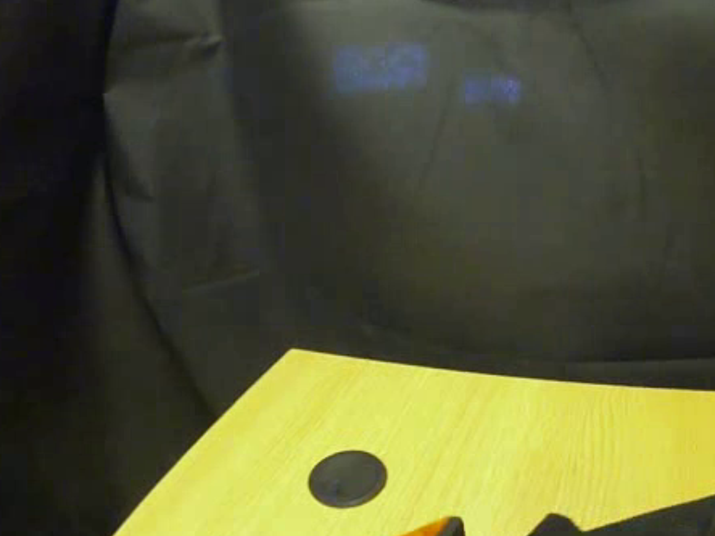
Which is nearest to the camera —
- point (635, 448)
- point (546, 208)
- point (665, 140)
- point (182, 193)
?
point (635, 448)

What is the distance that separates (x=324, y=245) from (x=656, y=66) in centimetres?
35.6

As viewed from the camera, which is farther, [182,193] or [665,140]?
[182,193]

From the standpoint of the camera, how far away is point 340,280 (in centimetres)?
52.9

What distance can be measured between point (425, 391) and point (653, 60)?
13.02 inches

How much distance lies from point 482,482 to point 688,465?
131mm

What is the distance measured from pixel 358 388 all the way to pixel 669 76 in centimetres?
35.6

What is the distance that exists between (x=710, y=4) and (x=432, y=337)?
16.48 inches

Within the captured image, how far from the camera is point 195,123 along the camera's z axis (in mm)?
566

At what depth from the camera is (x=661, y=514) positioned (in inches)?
7.97

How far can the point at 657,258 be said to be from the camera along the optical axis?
1.173 ft

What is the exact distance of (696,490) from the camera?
8.74 inches

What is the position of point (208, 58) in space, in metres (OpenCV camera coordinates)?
(-0.197, -0.257, 0.527)

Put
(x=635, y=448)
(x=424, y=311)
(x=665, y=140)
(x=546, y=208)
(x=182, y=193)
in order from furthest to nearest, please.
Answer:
(x=182, y=193)
(x=424, y=311)
(x=546, y=208)
(x=665, y=140)
(x=635, y=448)

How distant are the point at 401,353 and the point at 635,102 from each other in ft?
1.155

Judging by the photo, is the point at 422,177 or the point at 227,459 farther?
the point at 422,177

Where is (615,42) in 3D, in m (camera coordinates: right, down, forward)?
(0.174, -0.199, 0.315)

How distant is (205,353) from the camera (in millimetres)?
658

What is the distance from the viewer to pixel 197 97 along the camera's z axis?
0.554 metres

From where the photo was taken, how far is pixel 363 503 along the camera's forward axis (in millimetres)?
267

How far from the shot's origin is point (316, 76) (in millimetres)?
459

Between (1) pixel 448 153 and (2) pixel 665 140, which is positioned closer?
(2) pixel 665 140

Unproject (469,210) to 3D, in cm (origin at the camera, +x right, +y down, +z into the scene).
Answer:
(9.4, -5.6, 42.5)
